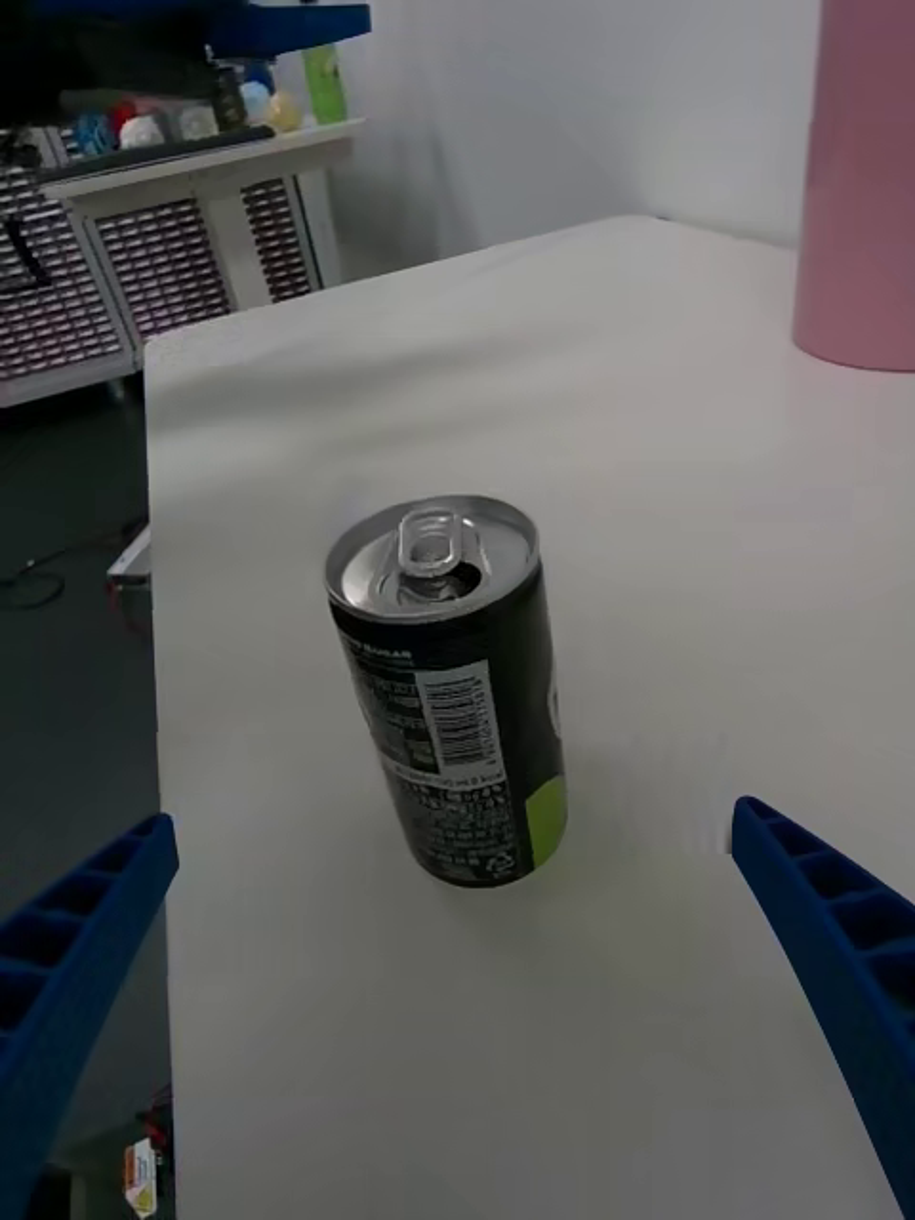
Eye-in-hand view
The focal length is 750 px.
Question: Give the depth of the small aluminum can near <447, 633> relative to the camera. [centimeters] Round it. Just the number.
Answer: 16

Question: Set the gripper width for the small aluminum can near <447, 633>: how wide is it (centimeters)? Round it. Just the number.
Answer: 5

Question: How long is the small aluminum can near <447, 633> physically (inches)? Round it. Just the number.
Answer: 4

